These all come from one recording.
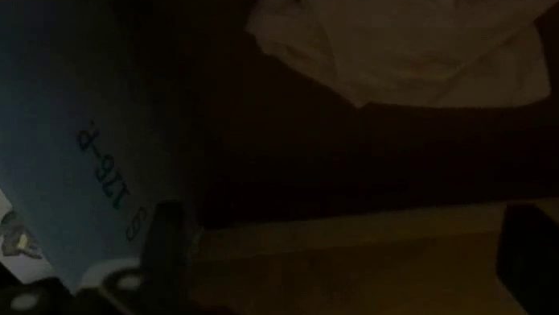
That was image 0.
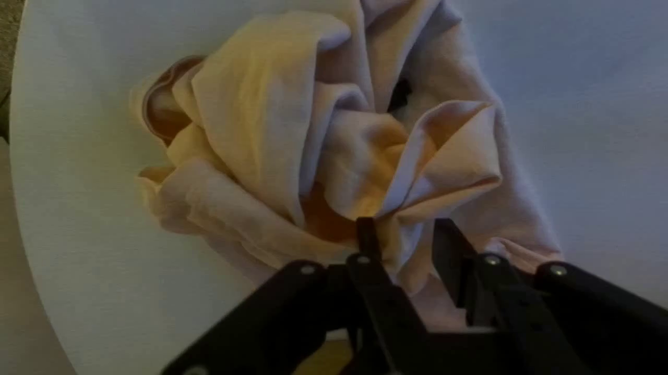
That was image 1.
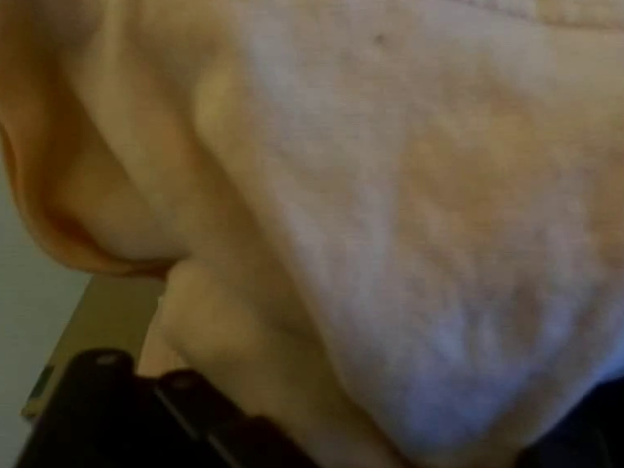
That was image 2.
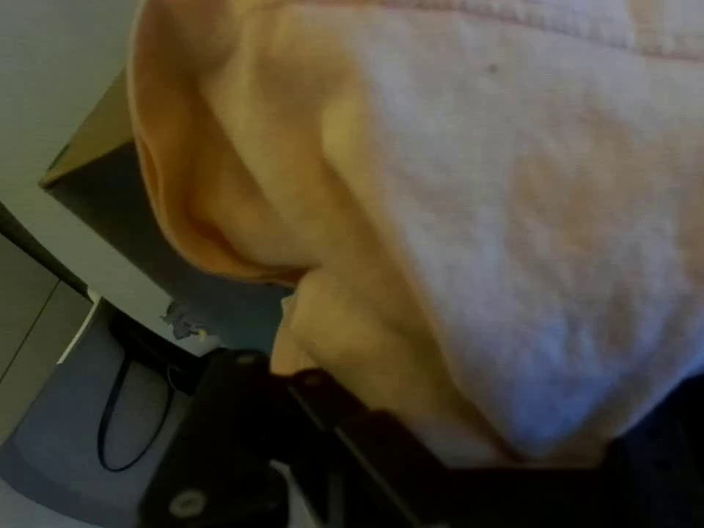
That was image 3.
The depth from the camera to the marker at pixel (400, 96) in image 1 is 8 in.
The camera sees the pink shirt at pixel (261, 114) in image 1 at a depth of 7 in.
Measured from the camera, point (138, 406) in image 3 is 44 in away.
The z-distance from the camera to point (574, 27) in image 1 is 7 in.
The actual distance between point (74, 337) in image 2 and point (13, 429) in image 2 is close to 21 in.
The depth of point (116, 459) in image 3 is 43 in.
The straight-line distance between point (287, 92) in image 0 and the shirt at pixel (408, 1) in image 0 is 6 in.
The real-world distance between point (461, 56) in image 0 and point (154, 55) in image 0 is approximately 10 in.
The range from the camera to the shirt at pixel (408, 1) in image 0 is 17 in.
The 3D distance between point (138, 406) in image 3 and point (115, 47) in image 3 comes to 31 in.
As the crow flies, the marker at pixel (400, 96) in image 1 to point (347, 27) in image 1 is 2 in.
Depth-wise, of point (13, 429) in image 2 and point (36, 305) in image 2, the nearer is point (36, 305) in image 2.
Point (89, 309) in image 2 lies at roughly 15 in from the camera.
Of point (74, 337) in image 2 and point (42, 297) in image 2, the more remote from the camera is point (42, 297) in image 2.
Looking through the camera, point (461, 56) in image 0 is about 18 in away.
